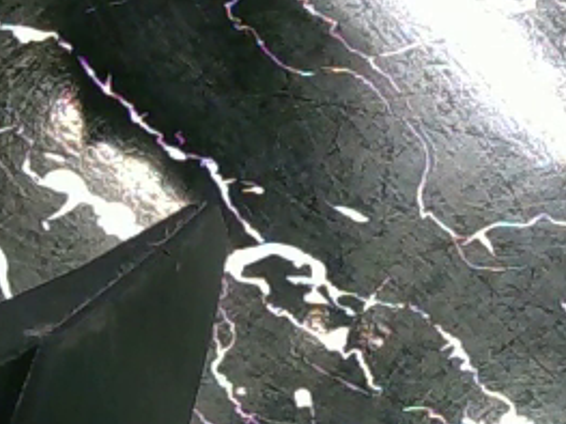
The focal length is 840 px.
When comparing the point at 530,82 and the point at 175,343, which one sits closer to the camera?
the point at 175,343

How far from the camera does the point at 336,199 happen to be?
23.4 cm

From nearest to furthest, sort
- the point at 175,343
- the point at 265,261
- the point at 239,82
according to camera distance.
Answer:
the point at 175,343, the point at 239,82, the point at 265,261

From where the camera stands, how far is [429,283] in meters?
0.249

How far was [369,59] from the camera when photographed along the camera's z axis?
0.220 meters

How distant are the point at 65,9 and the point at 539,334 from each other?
16.8 cm

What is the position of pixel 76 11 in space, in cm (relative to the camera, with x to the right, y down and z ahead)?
(-4.8, -4.8, 20.7)

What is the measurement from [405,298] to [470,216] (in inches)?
1.22

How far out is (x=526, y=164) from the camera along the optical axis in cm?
23.8

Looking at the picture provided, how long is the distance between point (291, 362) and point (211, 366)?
0.074 ft

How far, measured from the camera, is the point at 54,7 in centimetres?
20.6

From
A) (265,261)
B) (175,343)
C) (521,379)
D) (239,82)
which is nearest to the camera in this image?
(175,343)

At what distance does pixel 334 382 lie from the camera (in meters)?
0.257

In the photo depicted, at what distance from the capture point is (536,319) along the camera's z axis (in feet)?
0.852

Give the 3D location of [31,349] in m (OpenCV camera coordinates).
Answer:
(-0.024, 0.013, 0.090)

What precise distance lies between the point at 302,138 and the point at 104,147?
0.050 metres

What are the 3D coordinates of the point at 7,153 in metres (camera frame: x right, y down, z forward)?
(-0.066, -0.015, 0.218)

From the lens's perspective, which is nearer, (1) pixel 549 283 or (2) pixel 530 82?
(2) pixel 530 82

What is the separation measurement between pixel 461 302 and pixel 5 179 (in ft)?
0.428

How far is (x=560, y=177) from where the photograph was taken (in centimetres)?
24.1

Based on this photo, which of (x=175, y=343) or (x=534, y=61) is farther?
(x=534, y=61)

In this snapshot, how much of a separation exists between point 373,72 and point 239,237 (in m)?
0.058

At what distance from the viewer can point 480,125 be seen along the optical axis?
231 millimetres
